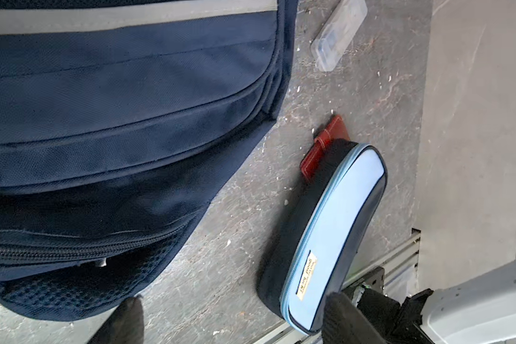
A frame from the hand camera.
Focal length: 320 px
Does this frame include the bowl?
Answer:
No.
Work out how far the bag seen at column 28, row 73 is from the camera's viewpoint.
Answer:
Approx. 14.7 centimeters.
